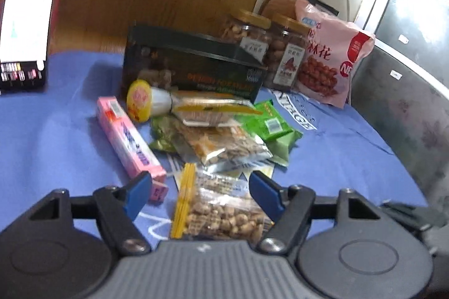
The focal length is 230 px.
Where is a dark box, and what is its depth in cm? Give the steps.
Position in the image: (194, 62)
Opposite edges: (123, 56), (265, 70)
Apparent size = √((265 − 123)² + (70 − 56)²) = 143 px
Actual size ≈ 17.8 cm
Depth = focal length × actual size ÷ apparent size = 230 × 17.8 ÷ 143 = 28.6 cm
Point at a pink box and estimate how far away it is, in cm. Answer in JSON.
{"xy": [129, 137], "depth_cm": 21.1}
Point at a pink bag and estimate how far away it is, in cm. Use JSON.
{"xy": [329, 56], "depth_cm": 50.3}
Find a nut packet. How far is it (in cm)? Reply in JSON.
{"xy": [223, 143], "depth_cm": 24.8}
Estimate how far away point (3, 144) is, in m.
0.16
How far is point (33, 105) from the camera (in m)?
0.22
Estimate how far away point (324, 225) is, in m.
0.21
